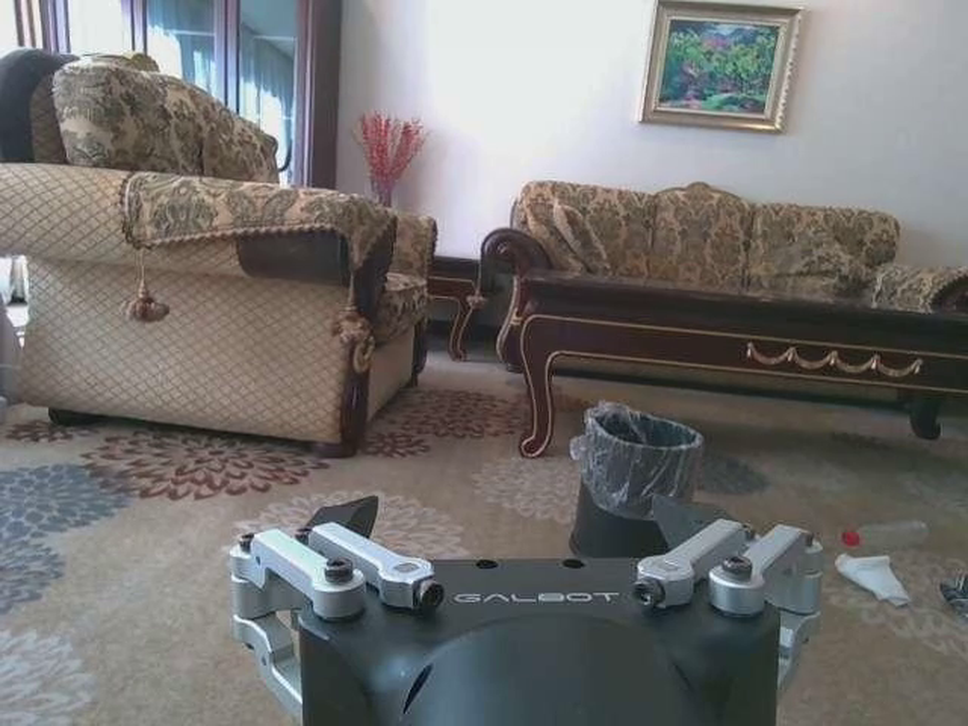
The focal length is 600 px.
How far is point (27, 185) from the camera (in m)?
1.351
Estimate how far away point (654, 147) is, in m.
3.507
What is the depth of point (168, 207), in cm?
131.8
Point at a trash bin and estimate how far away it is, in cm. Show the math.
Pixel: (632, 454)
Opposite edges: (581, 479), (696, 479)
Size in the image = 696 - 581 = 115 px
True size ≈ 20.9 cm
Distance from the camera = focal length * true size / size in the image = 600 * 20.9 / 115 = 109.0 cm
